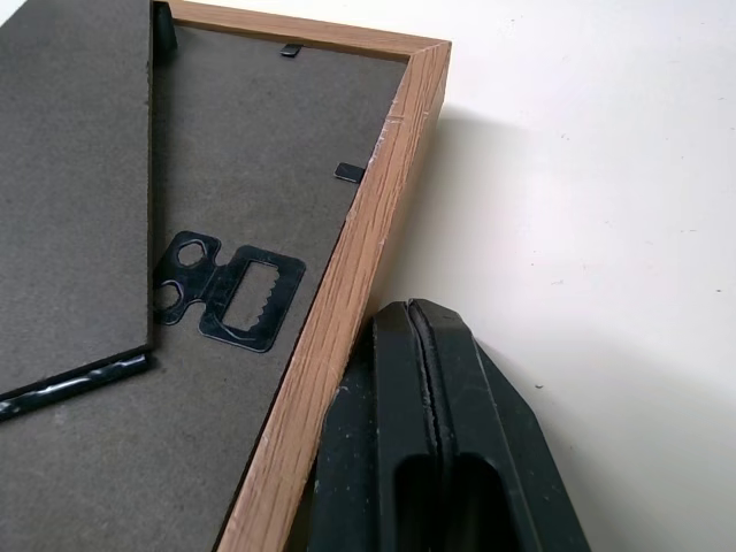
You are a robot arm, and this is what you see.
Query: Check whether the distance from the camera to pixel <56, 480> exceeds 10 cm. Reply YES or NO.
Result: NO
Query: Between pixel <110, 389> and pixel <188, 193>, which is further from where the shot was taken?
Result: pixel <188, 193>
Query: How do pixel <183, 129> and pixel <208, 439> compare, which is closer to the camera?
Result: pixel <208, 439>
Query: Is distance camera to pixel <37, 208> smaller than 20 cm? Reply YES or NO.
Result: YES
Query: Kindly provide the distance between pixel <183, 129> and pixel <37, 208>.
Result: 3.9 cm
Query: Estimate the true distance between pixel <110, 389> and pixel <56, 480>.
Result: 1.6 cm
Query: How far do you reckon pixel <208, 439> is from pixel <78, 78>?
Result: 10.8 cm
